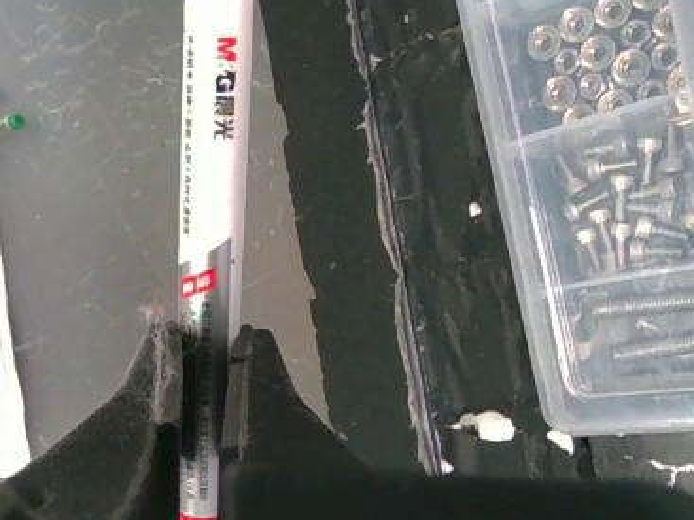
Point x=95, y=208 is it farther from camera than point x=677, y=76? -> Yes
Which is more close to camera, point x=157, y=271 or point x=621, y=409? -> Point x=621, y=409
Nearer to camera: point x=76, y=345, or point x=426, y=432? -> Point x=426, y=432
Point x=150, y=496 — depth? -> 73 mm
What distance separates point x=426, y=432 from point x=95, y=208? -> 265 mm
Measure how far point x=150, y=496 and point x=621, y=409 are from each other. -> 227 mm
